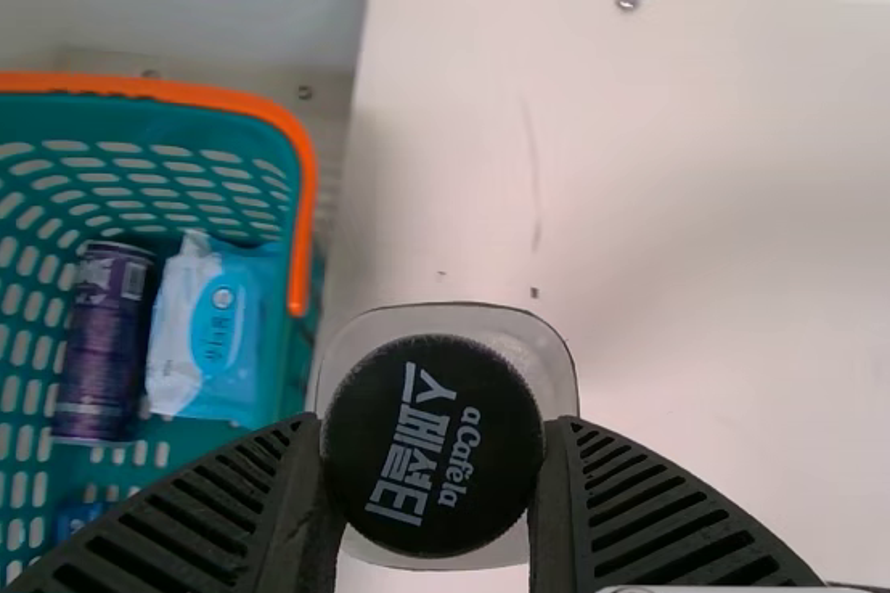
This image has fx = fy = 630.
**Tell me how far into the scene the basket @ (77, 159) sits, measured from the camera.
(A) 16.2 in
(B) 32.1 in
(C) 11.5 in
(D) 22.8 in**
A

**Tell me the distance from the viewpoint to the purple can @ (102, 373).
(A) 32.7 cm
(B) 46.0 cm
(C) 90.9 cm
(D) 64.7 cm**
B

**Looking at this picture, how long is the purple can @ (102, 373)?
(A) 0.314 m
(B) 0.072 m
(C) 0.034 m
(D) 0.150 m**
D

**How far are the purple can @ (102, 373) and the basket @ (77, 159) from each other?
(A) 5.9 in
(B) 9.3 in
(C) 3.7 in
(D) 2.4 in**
A

